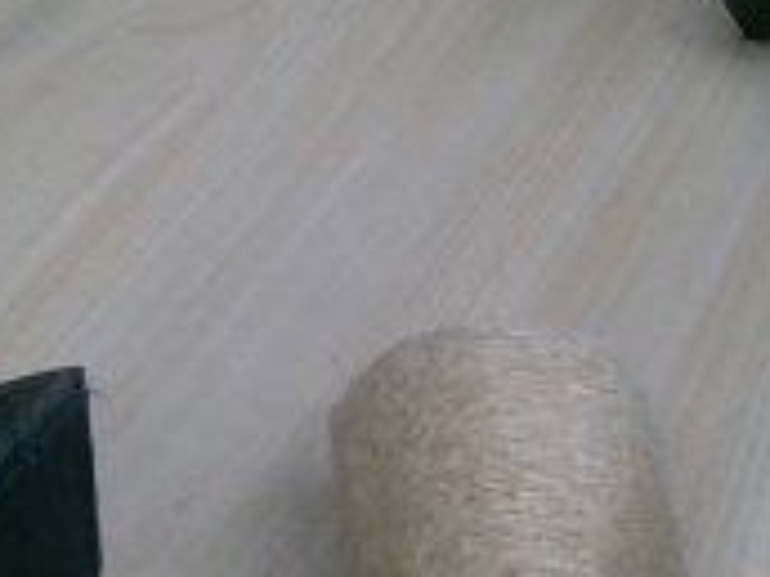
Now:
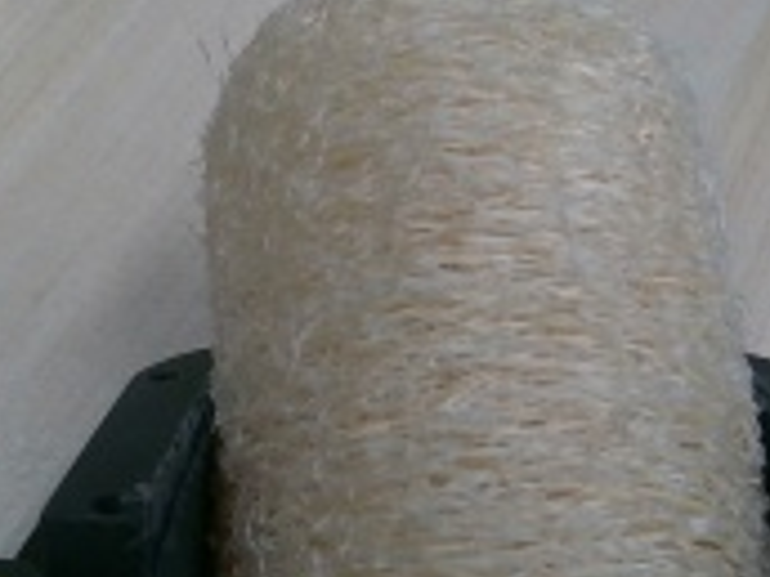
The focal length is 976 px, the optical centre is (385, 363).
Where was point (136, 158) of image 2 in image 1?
[251, 407]
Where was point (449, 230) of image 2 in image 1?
[507, 488]
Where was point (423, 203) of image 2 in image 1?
[491, 472]
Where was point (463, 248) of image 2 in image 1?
[516, 499]
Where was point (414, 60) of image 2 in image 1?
[471, 384]
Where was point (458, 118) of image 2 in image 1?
[498, 420]
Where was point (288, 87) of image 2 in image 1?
[394, 393]
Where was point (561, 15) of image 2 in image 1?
[558, 356]
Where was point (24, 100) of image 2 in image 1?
[171, 362]
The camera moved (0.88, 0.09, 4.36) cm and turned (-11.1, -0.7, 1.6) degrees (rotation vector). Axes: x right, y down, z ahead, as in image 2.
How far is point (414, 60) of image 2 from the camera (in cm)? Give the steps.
In image 1: (471, 384)
Lens distortion: small
With the camera's turn undone = (471, 384) rotated by (11.1, 0.7, -1.6) degrees = (482, 191)
Parallax in y = 191 - 60 = 131 px
Pixels from centre = 191 - 363 = -172 px
Depth = (focal length * move down - pixels from centre * move ahead) / parallax = (976 * 0.09 - (-172) * 4.36) / 131 = (87.84 - (-749.92)) / 131 = 837.76 / 131 = 6.4 cm
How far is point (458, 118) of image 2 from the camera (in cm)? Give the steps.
In image 1: (498, 420)
Lens distortion: small
With the camera's turn undone = (498, 420) rotated by (11.1, 0.7, -1.6) degrees = (510, 227)
Parallax in y = 227 - 118 = 109 px
Pixels from centre = 227 - 363 = -136 px
Depth = (focal length * move down - pixels from centre * move ahead) / parallax = (976 * 0.09 - (-136) * 4.36) / 109 = (87.84 - (-592.96)) / 109 = 680.8 / 109 = 6.2 cm
